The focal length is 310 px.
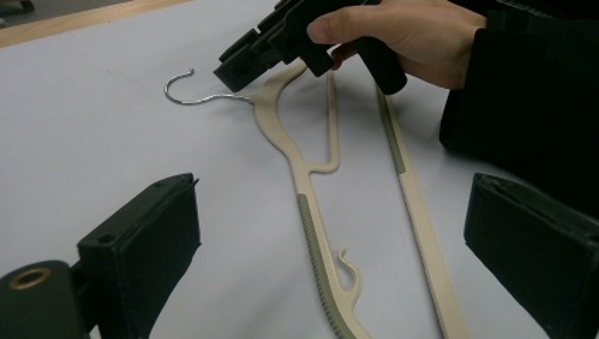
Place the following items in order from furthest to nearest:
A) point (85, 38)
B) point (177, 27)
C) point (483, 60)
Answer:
1. point (177, 27)
2. point (85, 38)
3. point (483, 60)

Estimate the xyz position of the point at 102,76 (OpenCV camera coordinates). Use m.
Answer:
(-0.179, -0.084, 0.276)

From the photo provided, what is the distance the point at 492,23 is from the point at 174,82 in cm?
25.3

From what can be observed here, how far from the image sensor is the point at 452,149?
244mm

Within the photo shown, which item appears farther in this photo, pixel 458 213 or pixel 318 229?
pixel 458 213

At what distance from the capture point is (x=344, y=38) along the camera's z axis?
20.3 cm

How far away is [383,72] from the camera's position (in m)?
0.24

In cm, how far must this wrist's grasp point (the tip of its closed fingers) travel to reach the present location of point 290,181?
10.1

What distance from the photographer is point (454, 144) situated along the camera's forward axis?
0.761 ft

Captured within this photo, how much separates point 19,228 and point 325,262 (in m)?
0.18

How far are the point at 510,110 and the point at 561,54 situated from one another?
0.132 ft

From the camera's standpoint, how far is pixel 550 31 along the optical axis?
0.19 metres

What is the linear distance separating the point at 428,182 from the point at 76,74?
1.036ft

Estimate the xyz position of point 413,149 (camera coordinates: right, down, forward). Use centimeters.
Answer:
(9.1, -1.7, 24.7)

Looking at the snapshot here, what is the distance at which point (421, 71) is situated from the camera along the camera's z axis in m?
0.23

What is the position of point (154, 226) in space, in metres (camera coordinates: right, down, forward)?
(-0.034, 0.013, 0.071)

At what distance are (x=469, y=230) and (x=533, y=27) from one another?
0.17 m

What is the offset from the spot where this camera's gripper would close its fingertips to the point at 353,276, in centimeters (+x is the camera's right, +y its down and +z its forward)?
(2.0, 5.2, 5.6)

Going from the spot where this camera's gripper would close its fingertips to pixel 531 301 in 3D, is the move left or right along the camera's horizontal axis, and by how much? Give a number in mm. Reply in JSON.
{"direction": "right", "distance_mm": 47}

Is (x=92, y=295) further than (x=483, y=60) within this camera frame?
No

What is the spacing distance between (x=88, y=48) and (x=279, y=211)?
271 mm

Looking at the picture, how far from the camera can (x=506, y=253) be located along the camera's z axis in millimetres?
80

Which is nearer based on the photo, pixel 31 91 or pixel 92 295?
pixel 92 295

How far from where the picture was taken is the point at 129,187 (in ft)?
0.65

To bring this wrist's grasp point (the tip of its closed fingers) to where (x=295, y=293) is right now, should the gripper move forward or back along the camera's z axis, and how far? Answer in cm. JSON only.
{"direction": "forward", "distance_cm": 4.9}

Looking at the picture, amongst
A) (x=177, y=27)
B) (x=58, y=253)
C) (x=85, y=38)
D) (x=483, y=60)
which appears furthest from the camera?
(x=177, y=27)

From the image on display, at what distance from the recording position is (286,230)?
0.19 meters
